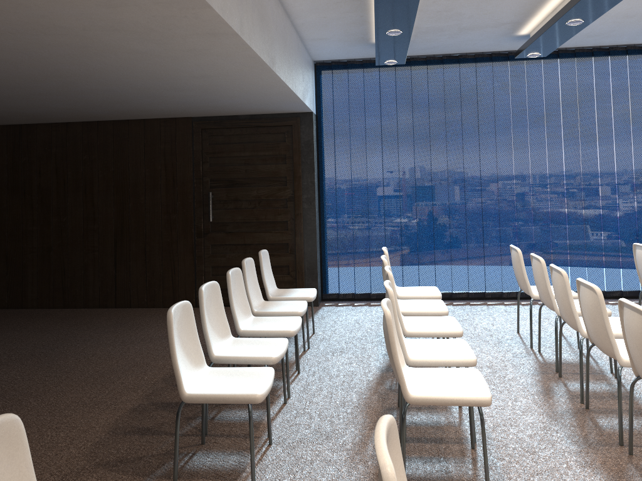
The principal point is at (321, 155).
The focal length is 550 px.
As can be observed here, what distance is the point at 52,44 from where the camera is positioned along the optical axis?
338 centimetres

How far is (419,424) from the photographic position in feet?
11.5

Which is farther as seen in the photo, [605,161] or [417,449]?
[605,161]

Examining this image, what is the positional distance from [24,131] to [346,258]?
4621mm

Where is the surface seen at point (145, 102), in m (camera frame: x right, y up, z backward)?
(-1.85, 0.56, -5.80)

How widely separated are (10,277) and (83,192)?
150cm

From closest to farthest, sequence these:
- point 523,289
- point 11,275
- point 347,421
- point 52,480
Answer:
1. point 52,480
2. point 347,421
3. point 523,289
4. point 11,275

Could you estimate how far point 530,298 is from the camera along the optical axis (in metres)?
6.95

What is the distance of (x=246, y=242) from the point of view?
23.1ft

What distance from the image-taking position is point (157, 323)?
6.29m

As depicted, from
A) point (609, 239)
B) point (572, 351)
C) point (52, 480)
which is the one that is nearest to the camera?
point (52, 480)

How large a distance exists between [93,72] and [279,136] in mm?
3112

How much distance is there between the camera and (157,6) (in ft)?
8.92

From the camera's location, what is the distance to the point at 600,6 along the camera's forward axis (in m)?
4.46

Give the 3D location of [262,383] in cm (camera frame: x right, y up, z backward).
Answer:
(-33, -127, -305)

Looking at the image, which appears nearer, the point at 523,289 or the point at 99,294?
the point at 523,289

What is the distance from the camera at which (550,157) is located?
687 cm

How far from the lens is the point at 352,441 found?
3.30 m

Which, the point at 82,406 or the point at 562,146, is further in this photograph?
the point at 562,146

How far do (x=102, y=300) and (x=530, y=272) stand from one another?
18.0 ft

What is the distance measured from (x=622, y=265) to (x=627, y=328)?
440 cm

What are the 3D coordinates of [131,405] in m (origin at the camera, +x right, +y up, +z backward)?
(-1.37, -1.80, -3.96)

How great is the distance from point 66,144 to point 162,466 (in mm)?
5265
